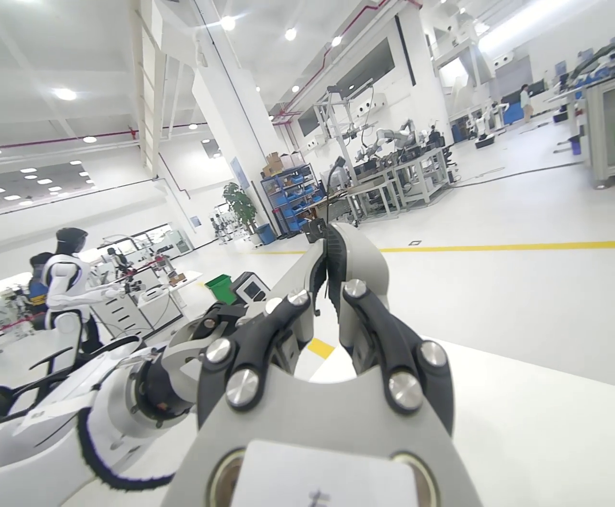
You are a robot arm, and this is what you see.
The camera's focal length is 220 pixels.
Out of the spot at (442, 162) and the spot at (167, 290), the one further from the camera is the spot at (442, 162).
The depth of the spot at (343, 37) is 5.61 m.
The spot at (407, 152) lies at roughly 3.72 m from the camera.
